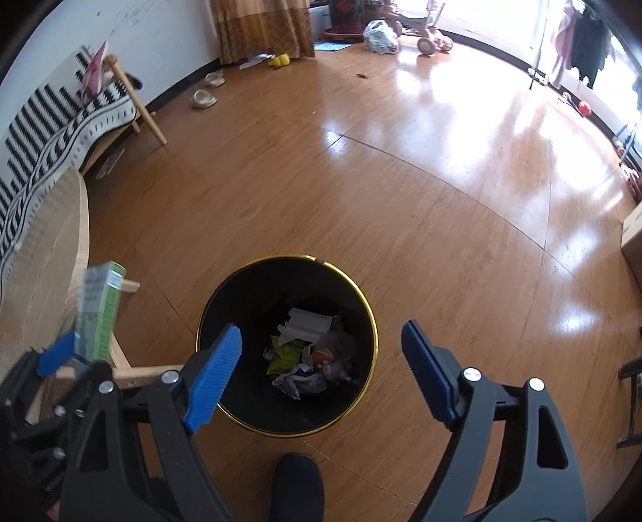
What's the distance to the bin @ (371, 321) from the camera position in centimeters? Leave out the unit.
28.3
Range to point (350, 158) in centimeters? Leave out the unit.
74.7
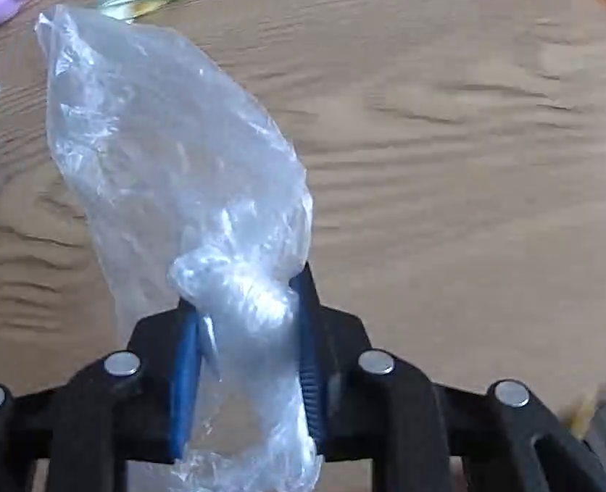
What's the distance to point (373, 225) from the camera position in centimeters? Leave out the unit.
17.4
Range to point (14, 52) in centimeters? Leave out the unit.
24.8
